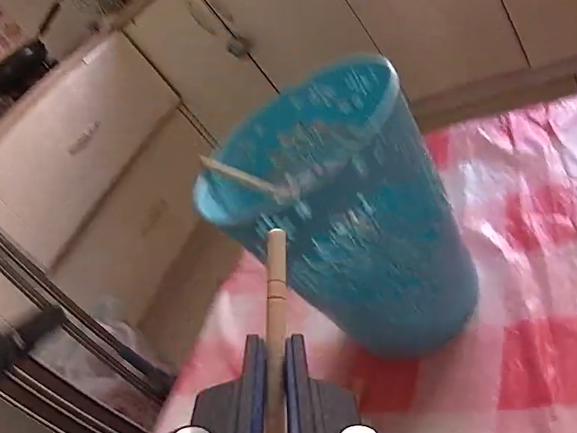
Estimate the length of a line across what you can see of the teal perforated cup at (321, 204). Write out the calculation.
True span ≈ 18.5 cm
Opposite edges: (277, 94), (383, 355)
Span in pixels = √((383 - 277)² + (355 - 94)²) = 282 px
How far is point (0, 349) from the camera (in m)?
0.207
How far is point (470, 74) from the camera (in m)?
1.089
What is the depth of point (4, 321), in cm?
105.4
